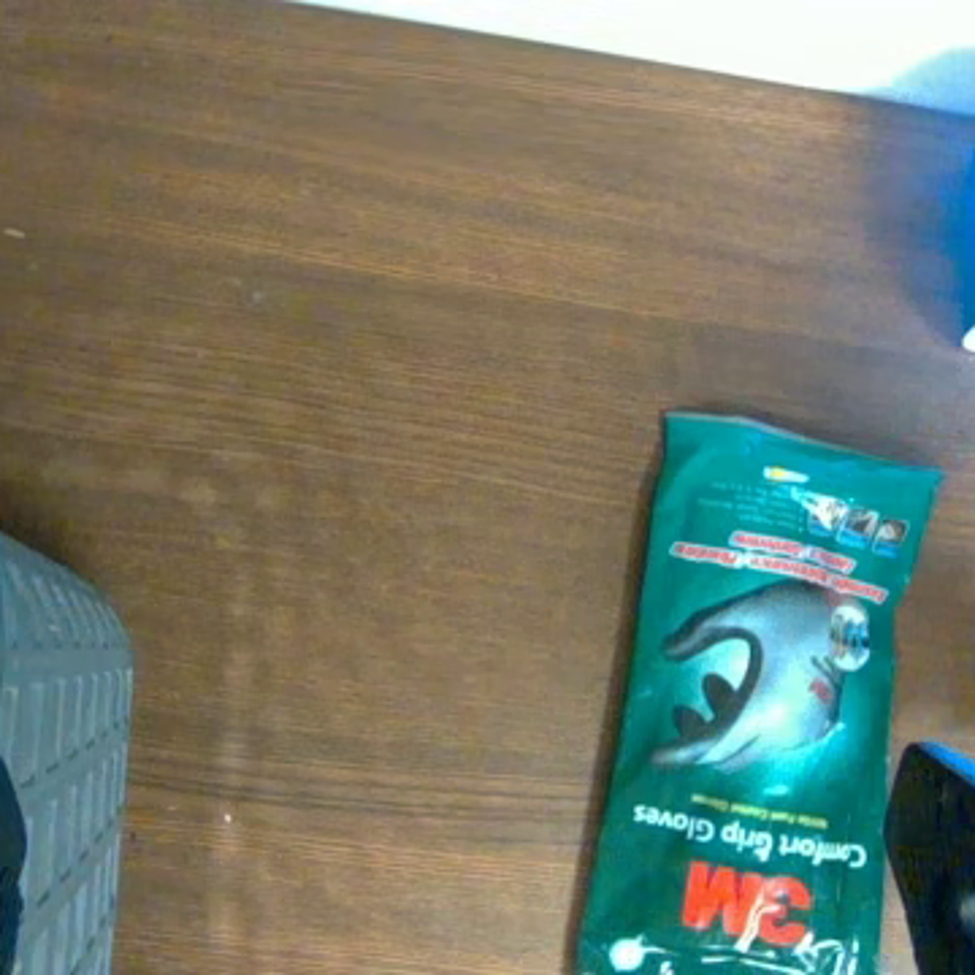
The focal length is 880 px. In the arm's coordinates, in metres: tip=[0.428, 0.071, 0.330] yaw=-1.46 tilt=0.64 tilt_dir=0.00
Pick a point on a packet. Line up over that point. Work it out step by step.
Packet: pixel (738, 878)
Spot straight below the gripper: (397, 684)
Gap right in the image: about 0.160 m
Gap up in the image: about -0.087 m
Image right, in the arm's axes = (cos(yaw), sin(yaw)) = (cos(-1.46), sin(-1.46)) = (0.111, -0.994)
Image up, in the arm's axes = (-sin(yaw), cos(yaw)) = (0.994, 0.111)
Move = gap right * image right + gap up * image up = 0.160 * (0.111, -0.994) + (-0.087) * (0.994, 0.111) = (-0.069, -0.169) m
Target = tip + move = (0.428, 0.071) + (-0.069, -0.169) = (0.359, -0.098) m
Length of the move = sqrt((-0.069)^2 + (-0.169)^2) = 0.183 m
Lined up already (within 0.02 m)? 0.183 >= 0.02, so no
